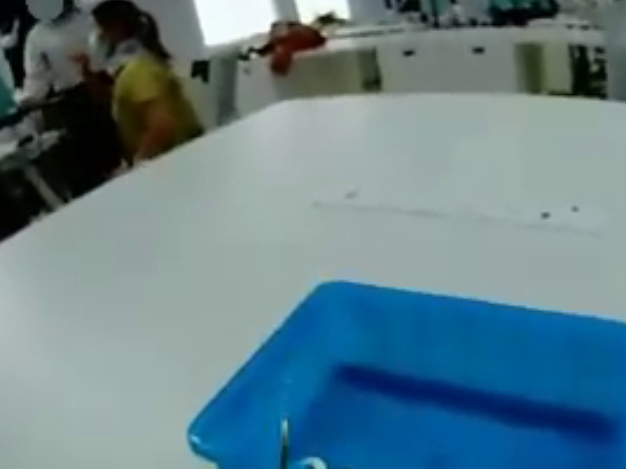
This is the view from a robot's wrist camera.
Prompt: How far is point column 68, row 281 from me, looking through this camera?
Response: 451 millimeters

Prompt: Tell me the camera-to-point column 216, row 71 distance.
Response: 1860 millimeters

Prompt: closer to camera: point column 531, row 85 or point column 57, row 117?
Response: Point column 57, row 117

